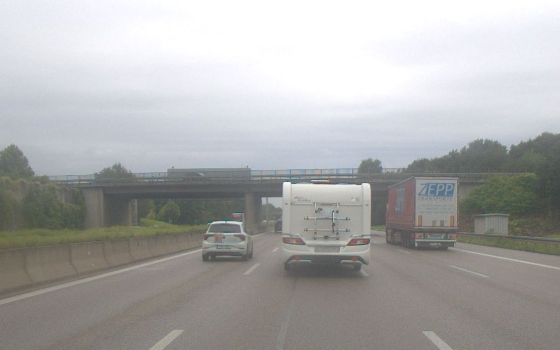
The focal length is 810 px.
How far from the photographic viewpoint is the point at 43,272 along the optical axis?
1928cm

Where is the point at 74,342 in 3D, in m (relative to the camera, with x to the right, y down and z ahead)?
(-2.52, 1.97, 10.10)

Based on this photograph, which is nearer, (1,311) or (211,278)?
(1,311)

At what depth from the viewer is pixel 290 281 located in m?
20.8

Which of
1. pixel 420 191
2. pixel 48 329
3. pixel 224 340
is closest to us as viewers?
pixel 224 340

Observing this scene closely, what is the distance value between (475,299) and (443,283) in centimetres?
397

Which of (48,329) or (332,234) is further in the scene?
(332,234)

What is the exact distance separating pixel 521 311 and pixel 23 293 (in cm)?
977

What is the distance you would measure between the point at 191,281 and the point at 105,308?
6.50m

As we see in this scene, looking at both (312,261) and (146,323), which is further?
(312,261)

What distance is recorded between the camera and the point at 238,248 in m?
28.8

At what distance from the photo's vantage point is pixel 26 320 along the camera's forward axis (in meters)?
12.3

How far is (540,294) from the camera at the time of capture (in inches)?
684

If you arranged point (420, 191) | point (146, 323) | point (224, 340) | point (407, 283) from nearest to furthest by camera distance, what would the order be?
point (224, 340) < point (146, 323) < point (407, 283) < point (420, 191)

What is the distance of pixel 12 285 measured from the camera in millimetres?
16969

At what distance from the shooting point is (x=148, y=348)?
9676 mm

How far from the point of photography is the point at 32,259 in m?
18.7

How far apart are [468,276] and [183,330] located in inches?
553

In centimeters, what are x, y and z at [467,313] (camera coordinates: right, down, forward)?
(320, 226, 1366)

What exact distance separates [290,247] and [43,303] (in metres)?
7.65

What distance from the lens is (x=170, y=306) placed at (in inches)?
572

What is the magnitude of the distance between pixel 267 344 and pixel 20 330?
11.6ft

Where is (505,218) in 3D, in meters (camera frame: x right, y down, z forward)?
(21.50, 3.91, 76.45)
